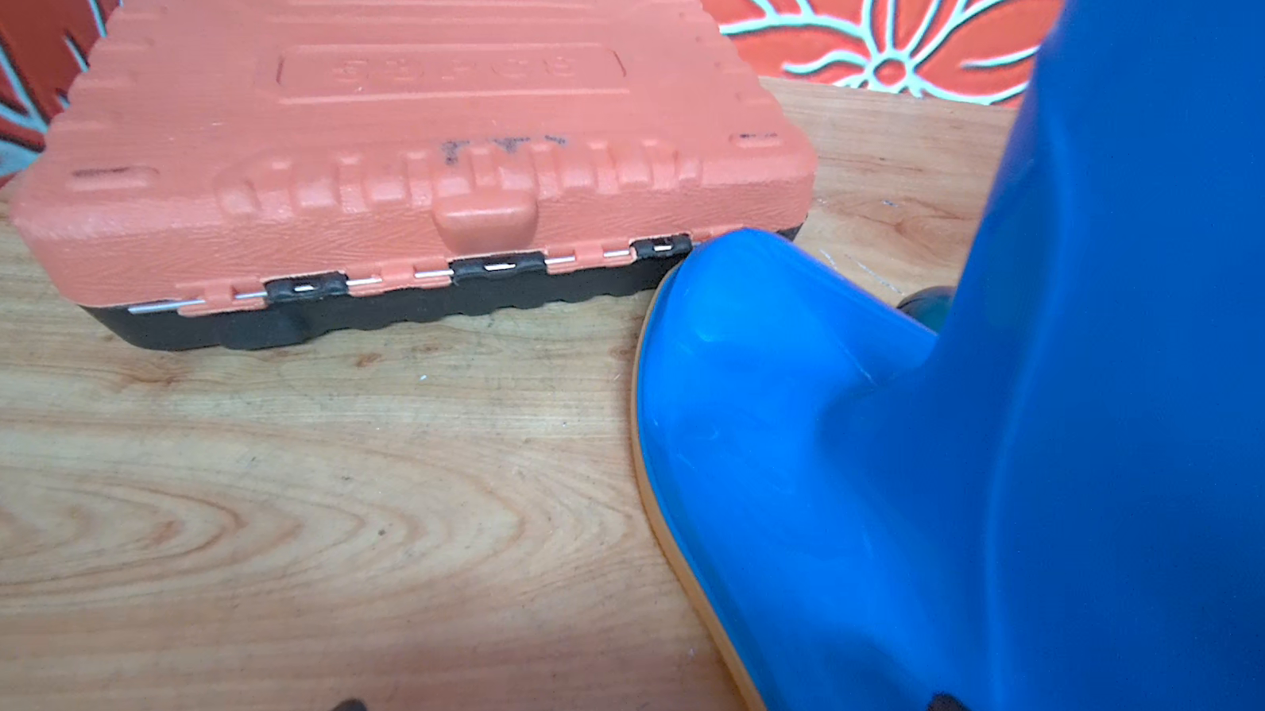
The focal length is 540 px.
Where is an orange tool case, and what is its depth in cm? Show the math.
Location: (317, 160)
Edges: (43, 154), (814, 154)
Size in pixels = 814 - 43 = 771 px
True size ≈ 25.0 cm
Distance = focal length × true size / size in pixels = 540 × 25.0 / 771 = 17.5 cm
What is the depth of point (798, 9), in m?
0.37
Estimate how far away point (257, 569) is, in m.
0.15
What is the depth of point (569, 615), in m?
0.15
